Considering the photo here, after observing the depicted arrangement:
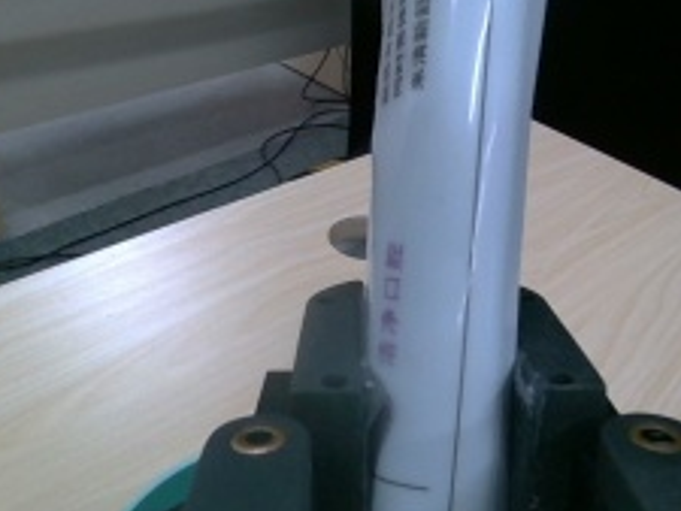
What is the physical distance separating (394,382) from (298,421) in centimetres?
1.5

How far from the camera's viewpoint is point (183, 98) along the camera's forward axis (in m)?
2.190

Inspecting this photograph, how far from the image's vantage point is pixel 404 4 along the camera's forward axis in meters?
0.087

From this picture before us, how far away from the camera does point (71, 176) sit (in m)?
1.771

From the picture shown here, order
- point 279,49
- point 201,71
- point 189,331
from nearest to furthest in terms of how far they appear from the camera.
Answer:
1. point 189,331
2. point 201,71
3. point 279,49

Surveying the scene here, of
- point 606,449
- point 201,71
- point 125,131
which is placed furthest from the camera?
point 125,131

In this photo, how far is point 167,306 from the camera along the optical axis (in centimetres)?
37.4

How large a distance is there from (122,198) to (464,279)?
1.745 m

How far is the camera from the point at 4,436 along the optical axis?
0.971 ft

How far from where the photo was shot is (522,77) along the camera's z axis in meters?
0.084

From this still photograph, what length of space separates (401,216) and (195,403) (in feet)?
0.849

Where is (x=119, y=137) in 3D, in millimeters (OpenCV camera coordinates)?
(-647, -345, 1957)

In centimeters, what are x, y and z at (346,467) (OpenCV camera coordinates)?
(0.1, 2.6, 7.8)

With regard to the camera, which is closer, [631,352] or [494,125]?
[494,125]

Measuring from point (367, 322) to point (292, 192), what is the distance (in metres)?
0.400

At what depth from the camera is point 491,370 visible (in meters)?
0.083

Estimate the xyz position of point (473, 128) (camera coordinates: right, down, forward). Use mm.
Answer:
(17, -16, 82)

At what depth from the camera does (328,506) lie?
78 millimetres

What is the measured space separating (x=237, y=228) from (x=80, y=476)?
201 mm

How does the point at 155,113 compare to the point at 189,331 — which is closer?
the point at 189,331

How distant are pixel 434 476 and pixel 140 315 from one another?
311mm

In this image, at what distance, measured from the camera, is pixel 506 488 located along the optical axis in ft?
0.276

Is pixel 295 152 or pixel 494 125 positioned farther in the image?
pixel 295 152
